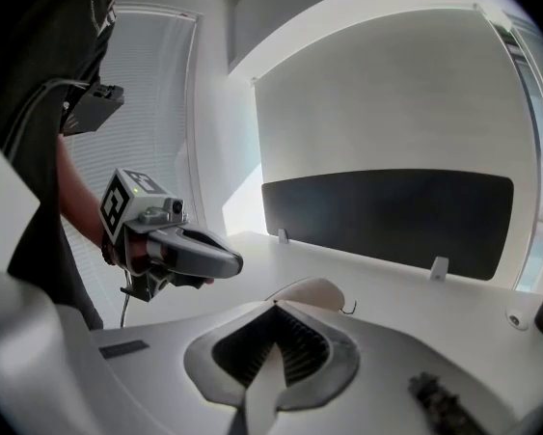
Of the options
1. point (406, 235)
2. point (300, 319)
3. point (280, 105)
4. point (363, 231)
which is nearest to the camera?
point (300, 319)

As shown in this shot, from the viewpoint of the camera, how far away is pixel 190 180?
2.255ft

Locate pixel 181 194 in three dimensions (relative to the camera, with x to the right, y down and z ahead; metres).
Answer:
(-0.448, -0.120, 0.668)

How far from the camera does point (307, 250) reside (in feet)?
1.66

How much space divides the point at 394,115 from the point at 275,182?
1.680 ft

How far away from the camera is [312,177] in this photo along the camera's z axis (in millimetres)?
443

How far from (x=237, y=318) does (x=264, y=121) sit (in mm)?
960

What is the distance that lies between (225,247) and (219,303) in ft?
0.67

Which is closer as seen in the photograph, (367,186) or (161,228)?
(161,228)

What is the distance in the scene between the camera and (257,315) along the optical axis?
83mm

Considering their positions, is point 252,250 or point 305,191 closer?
point 305,191

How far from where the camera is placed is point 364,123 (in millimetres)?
442

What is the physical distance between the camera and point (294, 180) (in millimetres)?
496

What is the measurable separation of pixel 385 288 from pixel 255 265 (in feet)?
1.19

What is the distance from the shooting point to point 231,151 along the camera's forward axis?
2.647 feet

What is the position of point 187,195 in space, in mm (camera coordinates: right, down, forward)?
(-425, -117, 685)

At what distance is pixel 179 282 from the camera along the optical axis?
0.566 feet

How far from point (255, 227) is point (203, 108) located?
0.77m

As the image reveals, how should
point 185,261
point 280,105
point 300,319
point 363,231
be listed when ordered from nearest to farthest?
point 300,319, point 185,261, point 363,231, point 280,105

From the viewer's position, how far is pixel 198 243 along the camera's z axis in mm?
151

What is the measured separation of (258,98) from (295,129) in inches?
15.61

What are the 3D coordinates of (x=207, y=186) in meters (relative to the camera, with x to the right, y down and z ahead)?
(-0.337, -0.166, 0.739)

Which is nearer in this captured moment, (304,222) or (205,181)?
(304,222)
